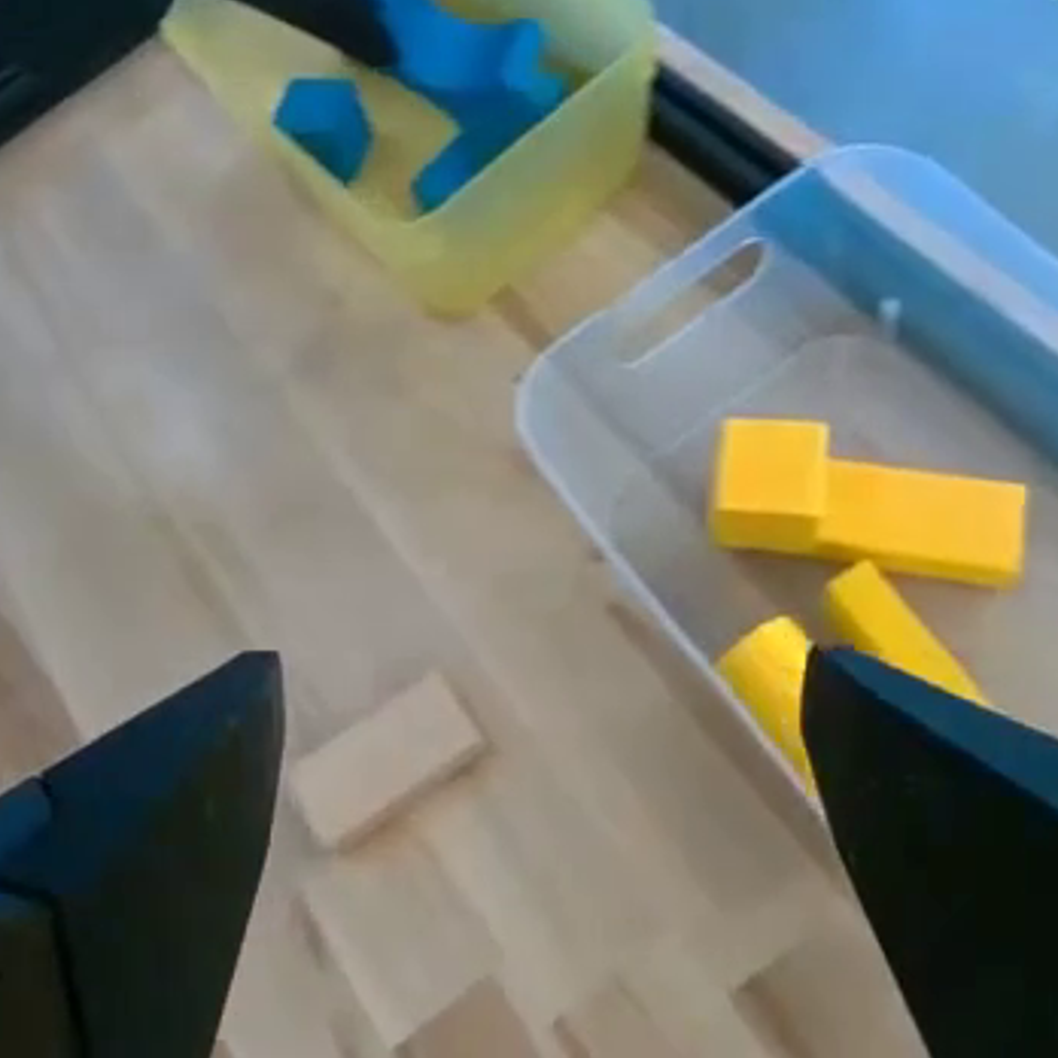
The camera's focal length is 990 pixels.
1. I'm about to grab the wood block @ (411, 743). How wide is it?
31 mm
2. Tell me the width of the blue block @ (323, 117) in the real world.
42 mm
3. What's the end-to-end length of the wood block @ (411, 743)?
61 mm
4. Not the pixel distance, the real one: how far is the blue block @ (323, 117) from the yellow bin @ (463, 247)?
108 mm
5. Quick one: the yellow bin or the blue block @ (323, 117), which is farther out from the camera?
the blue block
